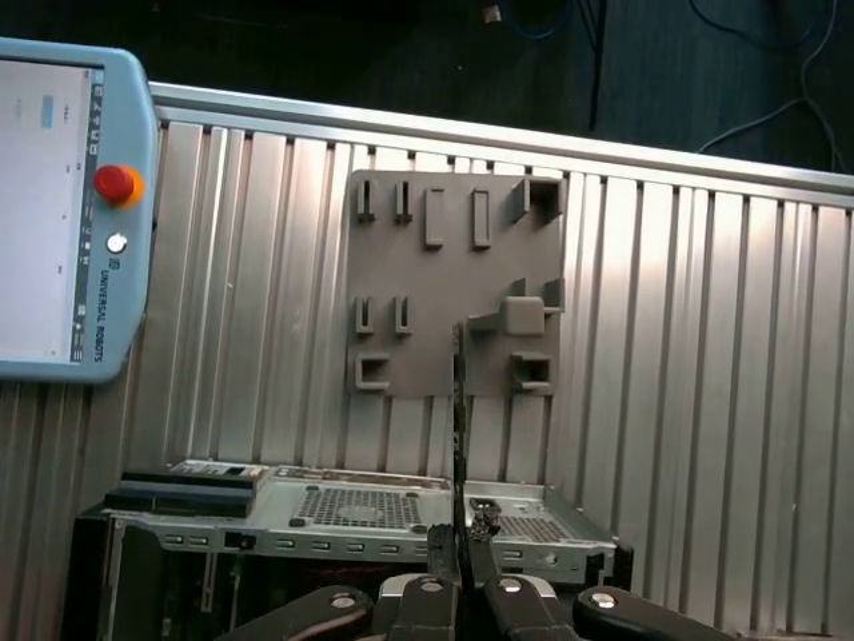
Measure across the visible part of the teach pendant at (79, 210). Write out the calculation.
Real span ≈ 29.1 cm
Edge pixels: (79, 46), (79, 381)
Span in the image = 381 − 46 = 335 px
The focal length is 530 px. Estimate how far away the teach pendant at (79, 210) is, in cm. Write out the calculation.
Distance from the camera = focal length × real span / span in the image = 530 × 29.1 / 335 = 46.0 cm
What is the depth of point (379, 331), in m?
0.506
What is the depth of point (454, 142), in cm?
52.9
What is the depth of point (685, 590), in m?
0.533
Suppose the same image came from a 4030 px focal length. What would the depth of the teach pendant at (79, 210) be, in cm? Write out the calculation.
Distance from the camera = focal length × real span / span in the image = 4030 × 29.1 / 335 = 350.1 cm
